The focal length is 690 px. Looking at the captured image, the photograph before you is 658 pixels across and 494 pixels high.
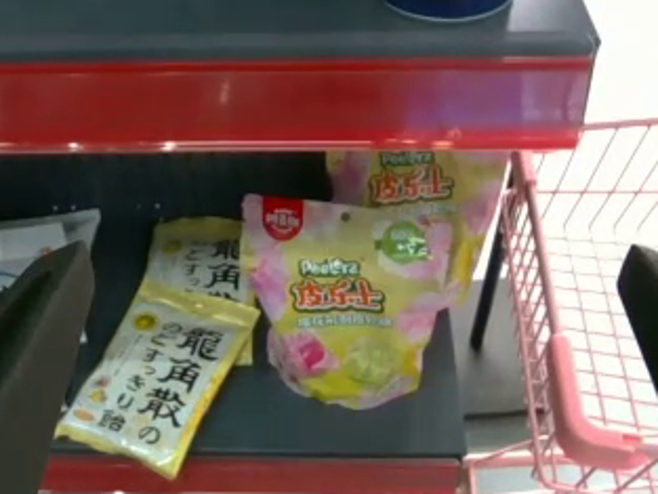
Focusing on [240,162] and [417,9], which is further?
[240,162]

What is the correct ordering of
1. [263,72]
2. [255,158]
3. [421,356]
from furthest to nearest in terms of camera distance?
[255,158], [421,356], [263,72]

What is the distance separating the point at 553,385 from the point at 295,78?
0.853 ft

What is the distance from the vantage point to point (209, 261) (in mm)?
749

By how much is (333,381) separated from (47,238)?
34.2 centimetres

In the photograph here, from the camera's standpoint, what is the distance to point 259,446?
629 millimetres

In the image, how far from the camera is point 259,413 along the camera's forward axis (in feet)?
2.144

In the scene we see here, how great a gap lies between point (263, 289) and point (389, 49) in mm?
326

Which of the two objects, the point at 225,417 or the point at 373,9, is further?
the point at 225,417

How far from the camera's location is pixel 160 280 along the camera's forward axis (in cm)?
73.3

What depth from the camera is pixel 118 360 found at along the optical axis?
0.661 metres

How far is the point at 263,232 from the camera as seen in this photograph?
578 millimetres

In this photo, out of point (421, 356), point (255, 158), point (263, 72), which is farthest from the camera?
point (255, 158)

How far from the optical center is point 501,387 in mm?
1161

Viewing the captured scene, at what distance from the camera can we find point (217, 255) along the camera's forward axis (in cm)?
75.4

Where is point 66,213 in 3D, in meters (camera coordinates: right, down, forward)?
(-0.306, -0.038, 0.799)

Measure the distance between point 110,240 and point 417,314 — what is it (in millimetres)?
396

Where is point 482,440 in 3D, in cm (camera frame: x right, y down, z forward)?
(25.0, 31.9, 112.8)

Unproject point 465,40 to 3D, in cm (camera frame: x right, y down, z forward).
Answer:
(5.7, -8.6, 30.2)

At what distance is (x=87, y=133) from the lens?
12.36 inches

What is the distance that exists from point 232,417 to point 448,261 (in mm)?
259

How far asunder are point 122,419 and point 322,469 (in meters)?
0.188

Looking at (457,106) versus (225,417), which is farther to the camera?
(225,417)
